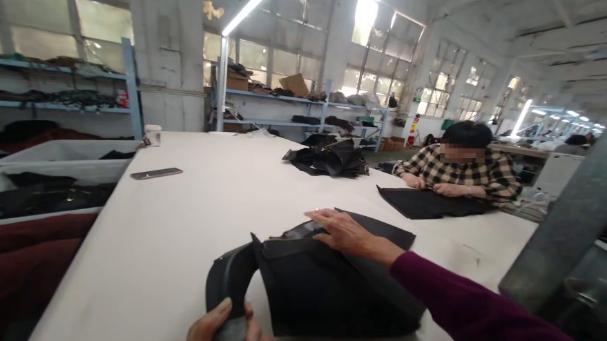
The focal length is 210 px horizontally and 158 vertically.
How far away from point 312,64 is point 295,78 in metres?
1.101

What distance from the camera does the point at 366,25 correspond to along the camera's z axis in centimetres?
407.4

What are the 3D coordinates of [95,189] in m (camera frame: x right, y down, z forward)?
(-1.167, 0.133, 1.290)

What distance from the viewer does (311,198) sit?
82.5 centimetres

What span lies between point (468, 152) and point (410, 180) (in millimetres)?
306

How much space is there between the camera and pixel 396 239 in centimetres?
60.2

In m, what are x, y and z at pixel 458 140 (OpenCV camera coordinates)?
(0.714, -0.182, 0.937)

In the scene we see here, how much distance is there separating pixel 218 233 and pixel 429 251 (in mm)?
531

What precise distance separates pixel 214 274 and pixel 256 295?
6.5 centimetres

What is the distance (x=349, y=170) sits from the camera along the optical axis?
1.121m

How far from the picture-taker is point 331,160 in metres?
1.095

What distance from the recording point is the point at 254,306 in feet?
0.949

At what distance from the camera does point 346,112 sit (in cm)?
510.2

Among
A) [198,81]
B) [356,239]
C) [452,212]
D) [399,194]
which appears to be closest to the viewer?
[356,239]

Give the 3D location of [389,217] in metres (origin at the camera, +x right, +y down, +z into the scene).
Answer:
(0.285, 0.204, 0.712)

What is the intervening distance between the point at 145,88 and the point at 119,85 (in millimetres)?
600

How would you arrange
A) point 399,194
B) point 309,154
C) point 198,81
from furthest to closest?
point 198,81
point 309,154
point 399,194

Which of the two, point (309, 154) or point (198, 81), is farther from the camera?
point (198, 81)

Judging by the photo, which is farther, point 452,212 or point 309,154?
point 309,154

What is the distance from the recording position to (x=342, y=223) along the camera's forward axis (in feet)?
1.235

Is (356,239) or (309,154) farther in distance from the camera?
(309,154)

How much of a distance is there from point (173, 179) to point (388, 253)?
3.030 feet

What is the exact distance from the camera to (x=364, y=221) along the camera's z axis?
0.700 m
